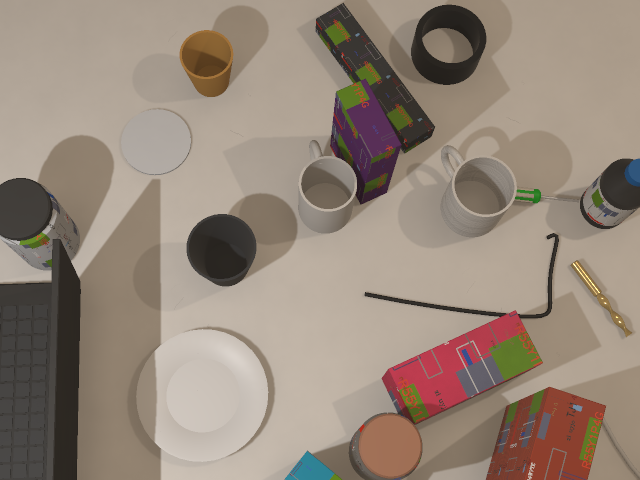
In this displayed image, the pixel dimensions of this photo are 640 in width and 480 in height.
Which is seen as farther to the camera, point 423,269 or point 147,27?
point 147,27

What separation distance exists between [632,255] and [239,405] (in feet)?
1.757

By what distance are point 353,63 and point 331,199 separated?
0.181 meters

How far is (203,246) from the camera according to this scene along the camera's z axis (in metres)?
1.172

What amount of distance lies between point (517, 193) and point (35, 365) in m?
0.637

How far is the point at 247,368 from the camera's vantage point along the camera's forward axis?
1.154m

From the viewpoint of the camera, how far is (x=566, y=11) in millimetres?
1308

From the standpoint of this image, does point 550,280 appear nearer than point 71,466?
No

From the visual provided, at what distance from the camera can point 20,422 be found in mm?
1127

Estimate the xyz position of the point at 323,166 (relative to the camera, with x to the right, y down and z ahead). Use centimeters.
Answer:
(0.4, -9.0, 116.5)

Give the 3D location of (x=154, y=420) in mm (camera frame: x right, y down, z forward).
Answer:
(-198, 216, 1133)

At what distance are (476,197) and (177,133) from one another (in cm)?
39.9

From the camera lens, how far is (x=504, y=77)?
127.9 centimetres

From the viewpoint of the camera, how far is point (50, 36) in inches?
50.23

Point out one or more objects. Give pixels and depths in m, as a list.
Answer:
- plate (202, 395): 1.151 m

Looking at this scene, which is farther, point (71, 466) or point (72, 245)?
point (72, 245)

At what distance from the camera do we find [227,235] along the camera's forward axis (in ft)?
3.869

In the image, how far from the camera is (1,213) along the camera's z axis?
41.54 inches
